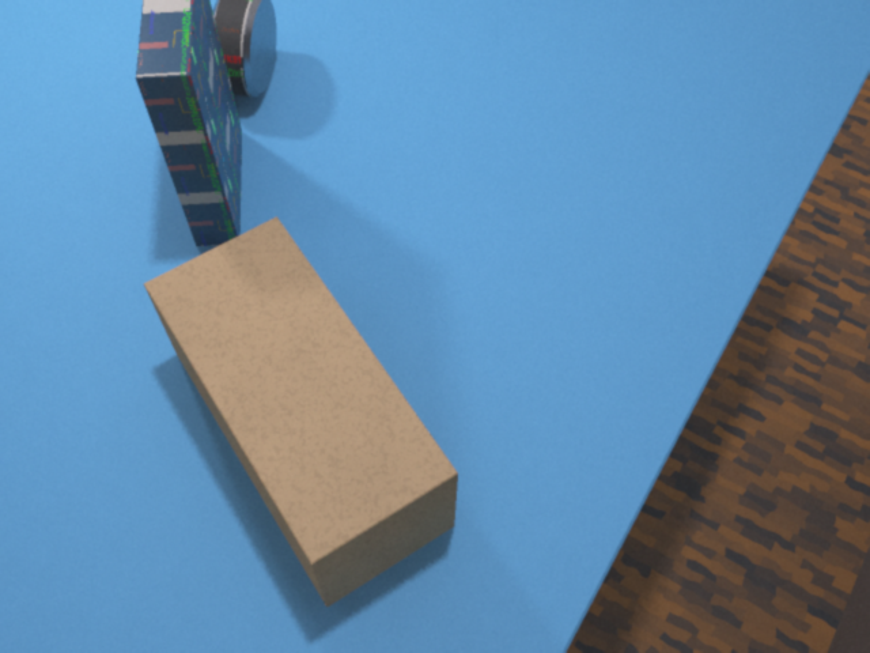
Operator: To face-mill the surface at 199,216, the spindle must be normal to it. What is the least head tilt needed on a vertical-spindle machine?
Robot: about 90 degrees
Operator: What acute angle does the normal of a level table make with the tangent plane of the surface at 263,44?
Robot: about 0 degrees
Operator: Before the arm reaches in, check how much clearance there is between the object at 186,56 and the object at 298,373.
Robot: about 0.061 m
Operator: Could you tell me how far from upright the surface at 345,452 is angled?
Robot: about 90 degrees
